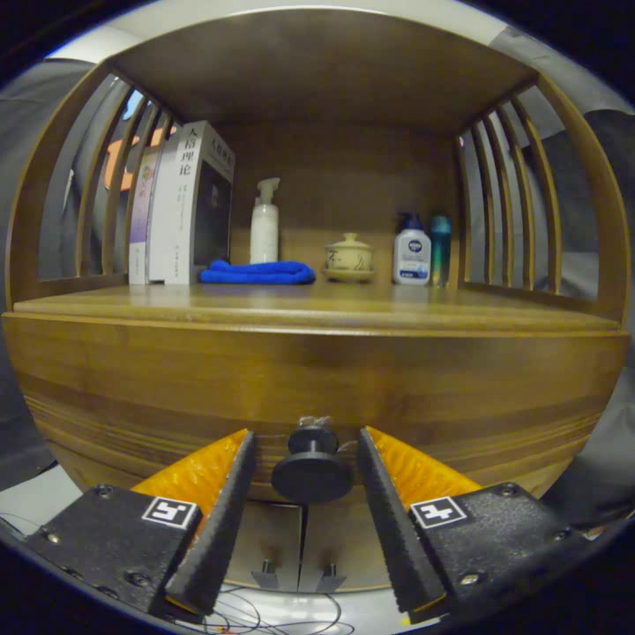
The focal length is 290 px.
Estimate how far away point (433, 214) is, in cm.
43.2
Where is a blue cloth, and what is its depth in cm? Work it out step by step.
Location: (289, 272)
Endpoints: (201, 271), (313, 273)
Size in the image = sqrt((313 - 201)^2 + (273 - 271)^2) = 112 px
Physical size ≈ 13.6 cm
Distance from the camera = focal length * physical size / size in the image = 290 * 13.6 / 112 = 35.2 cm
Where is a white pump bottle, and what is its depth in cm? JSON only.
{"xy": [265, 212], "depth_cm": 40.0}
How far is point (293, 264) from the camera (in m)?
0.332
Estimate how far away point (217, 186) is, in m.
0.355
